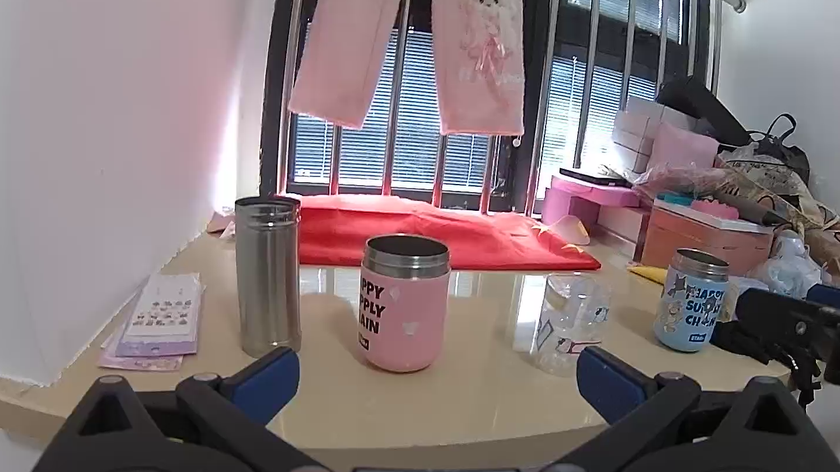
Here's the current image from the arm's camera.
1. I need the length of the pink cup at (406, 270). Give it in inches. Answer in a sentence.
I'd put the pink cup at (406, 270) at 5 inches.
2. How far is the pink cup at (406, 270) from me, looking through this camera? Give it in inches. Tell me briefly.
Maybe 14 inches.
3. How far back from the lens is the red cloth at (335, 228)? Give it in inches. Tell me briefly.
31 inches.
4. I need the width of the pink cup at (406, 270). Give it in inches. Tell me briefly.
Probably around 3 inches.
